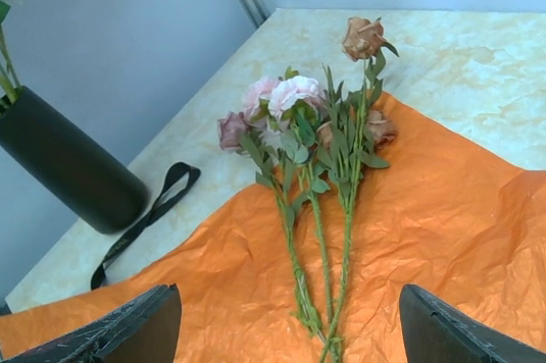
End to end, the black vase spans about 208 millimeters.
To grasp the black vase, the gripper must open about 86 millimeters.
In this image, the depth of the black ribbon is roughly 642 millimeters.
